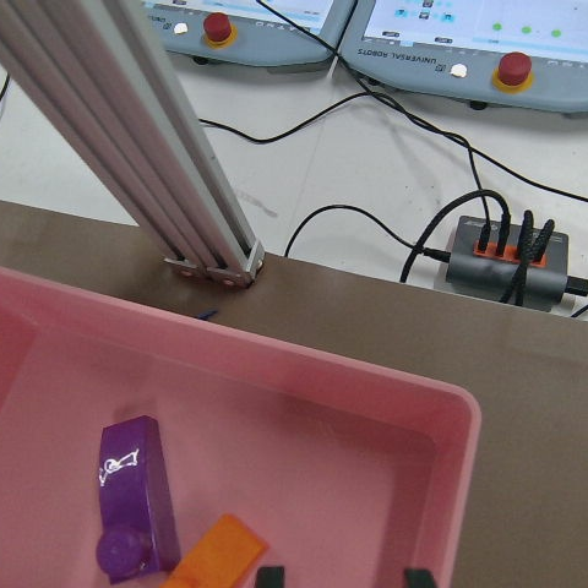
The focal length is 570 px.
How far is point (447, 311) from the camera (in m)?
0.387
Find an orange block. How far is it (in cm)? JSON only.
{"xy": [217, 557], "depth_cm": 32.0}
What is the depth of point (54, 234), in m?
0.459
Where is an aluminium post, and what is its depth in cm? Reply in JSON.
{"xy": [113, 121], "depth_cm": 25.2}
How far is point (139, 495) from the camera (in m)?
0.333
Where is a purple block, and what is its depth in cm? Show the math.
Position in the image: (136, 502)
Edge pixels: (99, 504), (169, 492)
Apparent span = sqrt((169 - 99)^2 + (504 - 492)^2) = 71 px
Physical span: about 4.3 cm
Depth = focal length * physical span / apparent span = 570 * 4.3 / 71 = 34.5 cm
